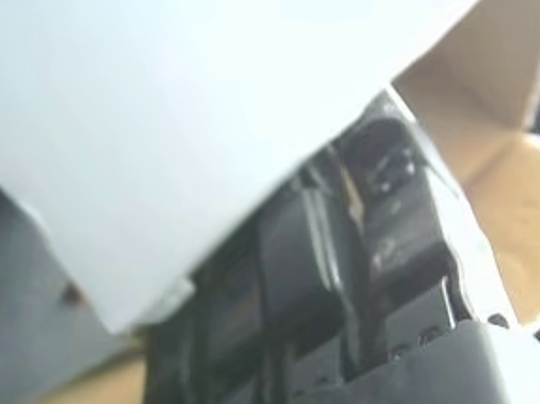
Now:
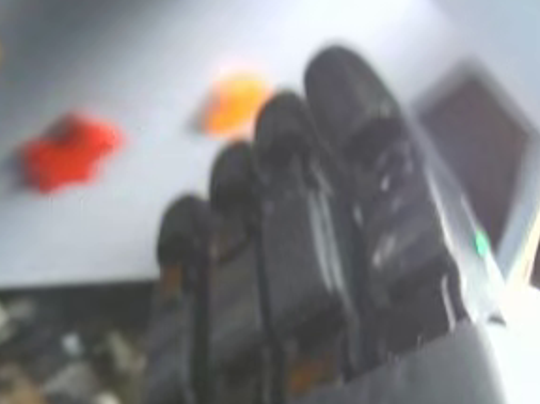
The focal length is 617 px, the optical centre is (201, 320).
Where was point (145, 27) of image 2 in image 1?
out of view
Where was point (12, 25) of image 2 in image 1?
out of view
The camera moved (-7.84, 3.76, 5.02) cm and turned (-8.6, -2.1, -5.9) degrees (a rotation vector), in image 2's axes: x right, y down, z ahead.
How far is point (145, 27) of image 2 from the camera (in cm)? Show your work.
Match in image 1: out of view, so can't triangulate
Depth ≈ 31.5 cm
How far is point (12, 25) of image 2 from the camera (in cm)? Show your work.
Match in image 1: out of view, so can't triangulate
Depth ≈ 26.5 cm
